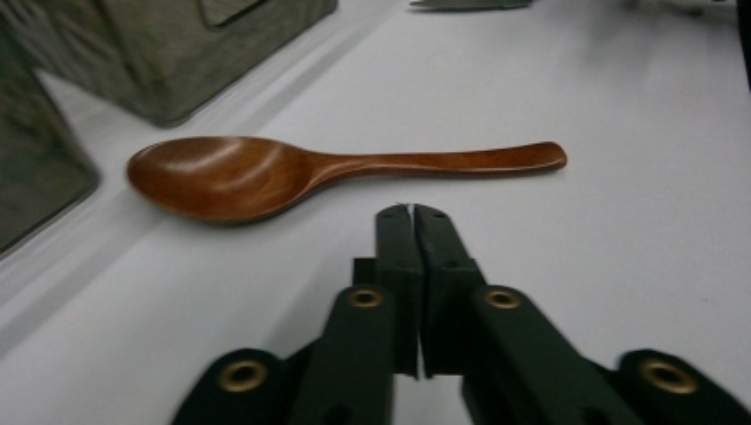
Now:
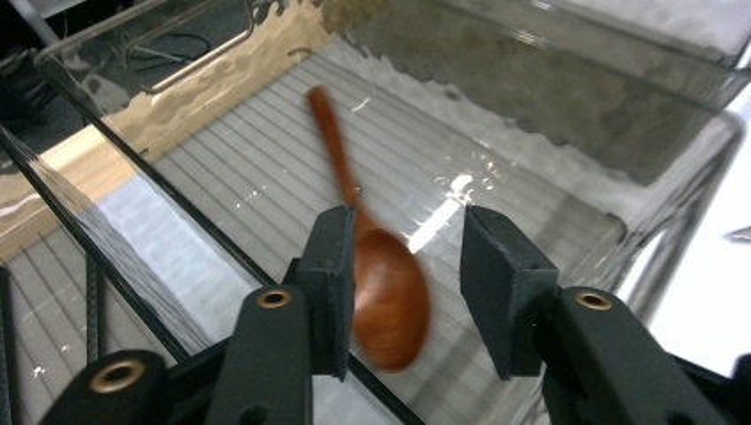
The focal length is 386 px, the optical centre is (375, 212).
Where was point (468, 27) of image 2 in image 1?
out of view
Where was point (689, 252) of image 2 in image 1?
[383, 20]
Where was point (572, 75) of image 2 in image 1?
out of view
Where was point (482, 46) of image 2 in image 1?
out of view
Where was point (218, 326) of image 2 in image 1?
out of view
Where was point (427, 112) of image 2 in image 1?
out of view
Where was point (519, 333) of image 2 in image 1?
on the gripper
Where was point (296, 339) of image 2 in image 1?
on the gripper
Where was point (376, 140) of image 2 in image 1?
out of view
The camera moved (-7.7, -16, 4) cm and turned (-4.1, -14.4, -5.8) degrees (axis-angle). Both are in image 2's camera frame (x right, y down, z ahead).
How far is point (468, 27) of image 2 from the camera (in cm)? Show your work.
Match in image 1: out of view, so can't triangulate
Estimated depth ~ 19.0 cm
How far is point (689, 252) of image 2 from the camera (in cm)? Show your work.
Match in image 1: (383, 20)
Lens distortion: small
Without the rotation = (383, 20) rotated by (4.1, 14.4, 5.8) degrees = (508, -19)
Parallax in y = -19 - 252 = -271 px
Pixels from centre = -19 - 212 = -231 px
Depth = (focal length * move down - pixels from centre * move ahead) / parallax = (386 * (-16) - (-231) * 4) / (-271) = (-6176 - (-924)) / (-271) = -5252 / (-271) = 19.4 cm
